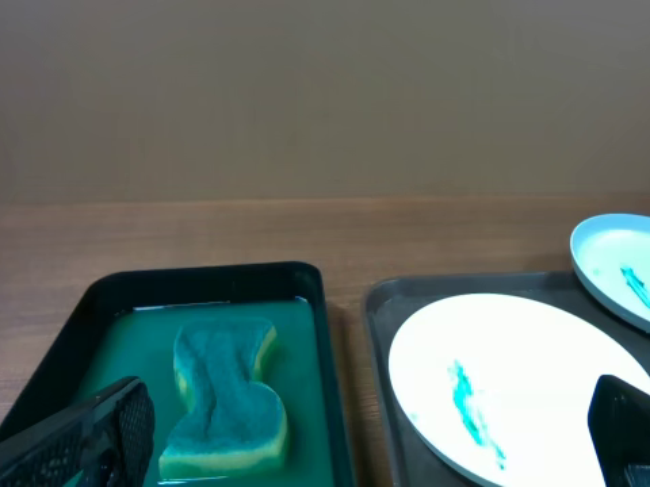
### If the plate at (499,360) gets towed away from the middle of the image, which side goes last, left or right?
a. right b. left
b

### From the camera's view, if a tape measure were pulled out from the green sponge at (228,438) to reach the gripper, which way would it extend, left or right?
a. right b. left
a

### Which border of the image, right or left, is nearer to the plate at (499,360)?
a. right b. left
a

